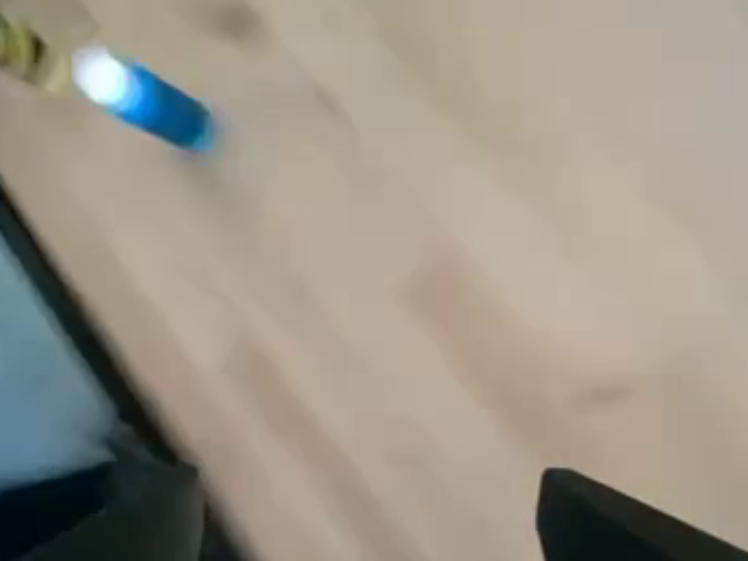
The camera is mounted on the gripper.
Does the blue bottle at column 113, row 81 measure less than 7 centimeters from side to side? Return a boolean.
True
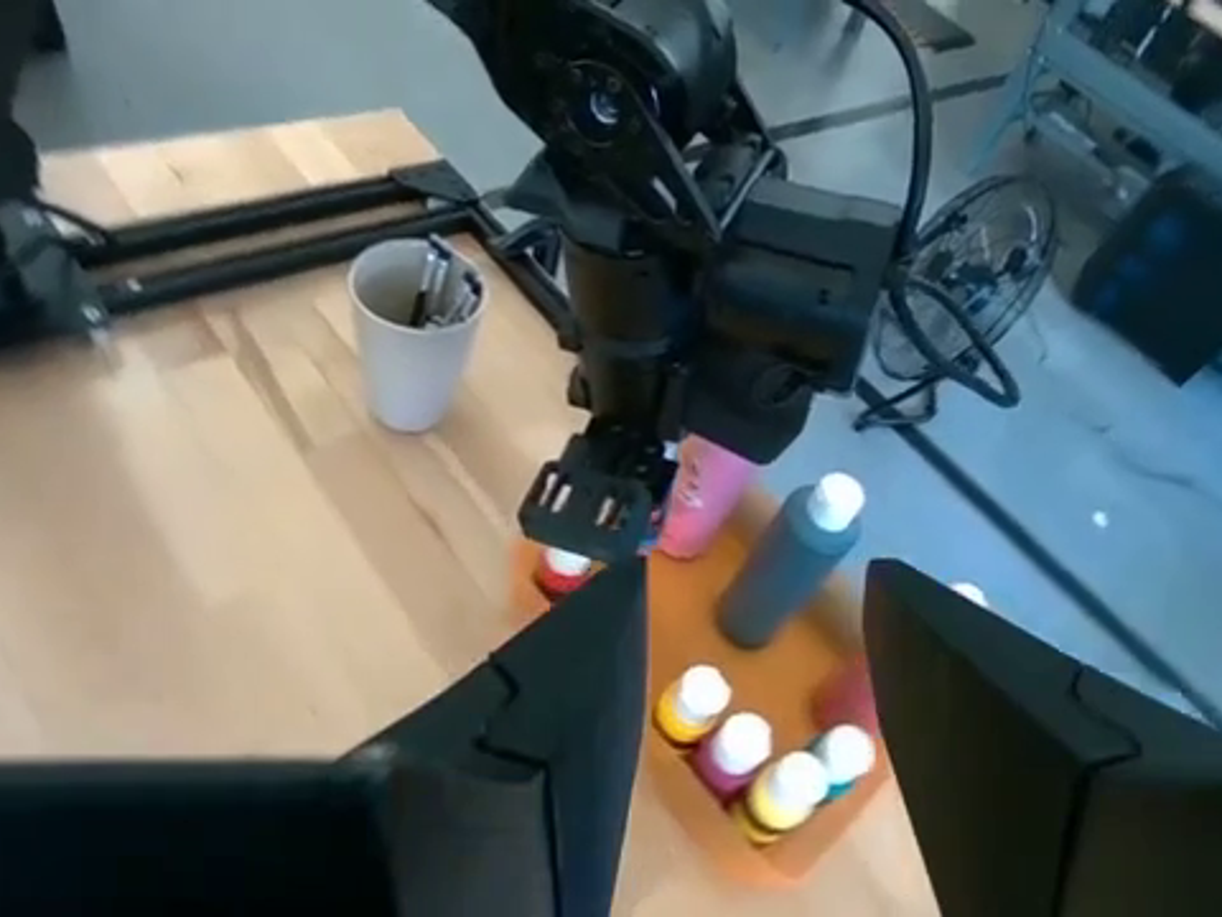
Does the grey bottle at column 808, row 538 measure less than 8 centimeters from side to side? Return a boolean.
True
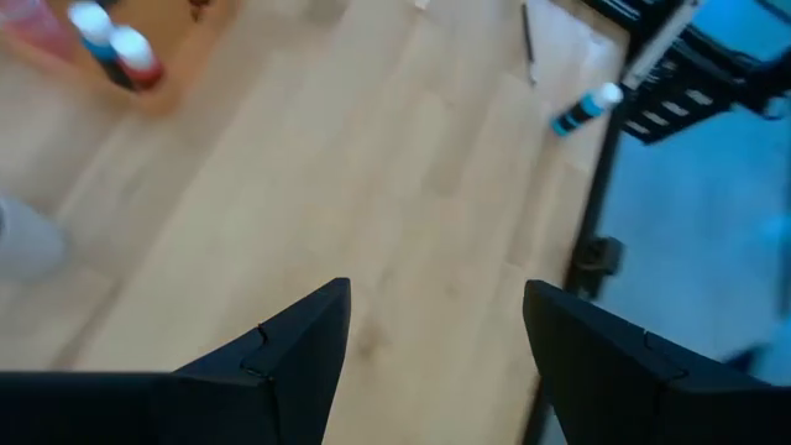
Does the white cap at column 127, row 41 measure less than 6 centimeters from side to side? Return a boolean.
True
